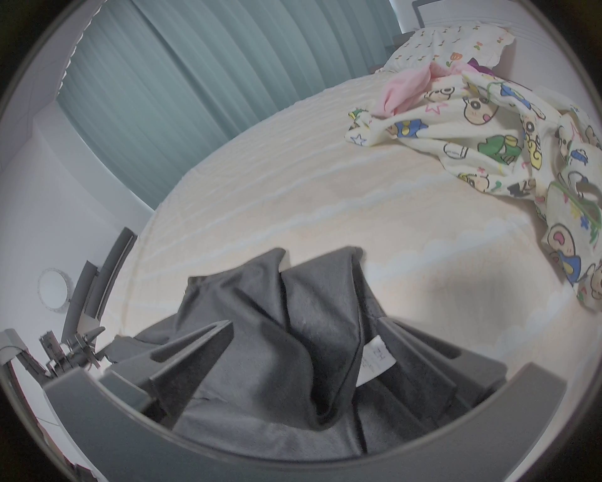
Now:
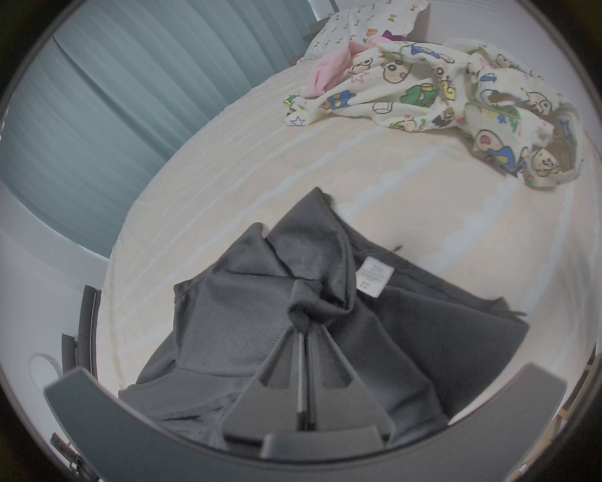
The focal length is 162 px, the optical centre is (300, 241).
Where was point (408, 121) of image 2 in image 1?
[480, 177]
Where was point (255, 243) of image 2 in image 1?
[269, 273]
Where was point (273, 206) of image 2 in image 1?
[303, 234]
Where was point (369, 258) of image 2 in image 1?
[378, 338]
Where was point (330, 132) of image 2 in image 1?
[389, 163]
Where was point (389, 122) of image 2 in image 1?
[458, 171]
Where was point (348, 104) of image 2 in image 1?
[417, 136]
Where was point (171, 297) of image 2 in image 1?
[188, 279]
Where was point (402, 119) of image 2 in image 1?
[474, 171]
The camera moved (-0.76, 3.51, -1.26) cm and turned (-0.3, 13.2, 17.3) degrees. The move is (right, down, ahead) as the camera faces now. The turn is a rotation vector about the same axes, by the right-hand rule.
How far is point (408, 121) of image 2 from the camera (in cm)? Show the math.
Match in image 1: (480, 177)
Lens distortion: too large to triangulate
Depth by eye ≈ 13.9 cm
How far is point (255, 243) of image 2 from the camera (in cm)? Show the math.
Match in image 1: (269, 273)
Lens distortion: small
Without the rotation = (269, 273) rotated by (0.3, -13.2, -17.3) degrees = (240, 288)
Parallax in y = 288 − 243 = 45 px
Pixels from centre = 288 − 241 = 47 px
Depth = (focal length × move down − pixels from centre × move ahead) / parallax = (162 × 3.51 − 47 × (-1.26)) / 45 = (568.62 − (-59.22)) / 45 = 627.84 / 45 = 14.0 cm
